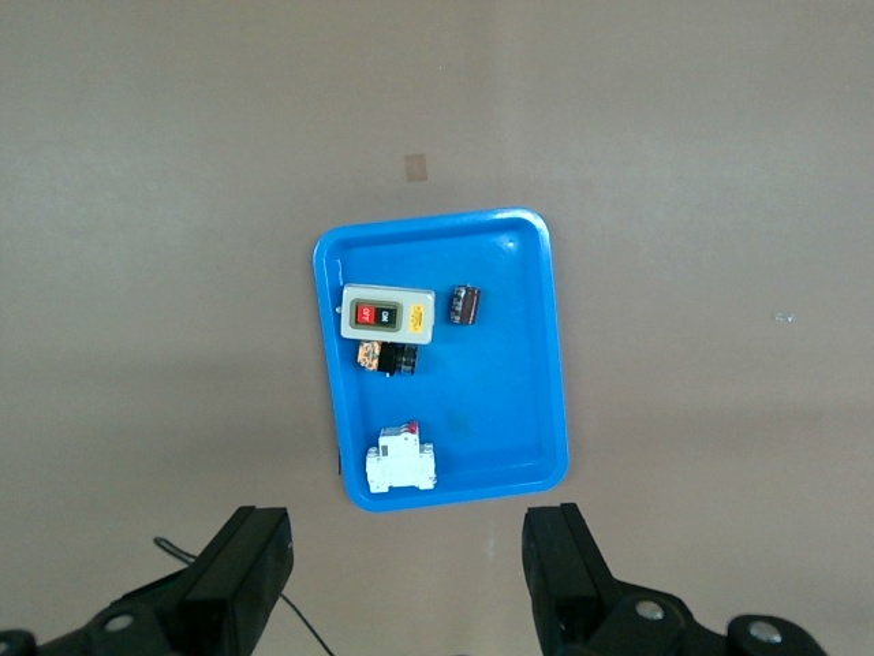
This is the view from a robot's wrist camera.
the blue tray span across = 26.1 centimeters
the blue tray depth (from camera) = 63.5 centimeters
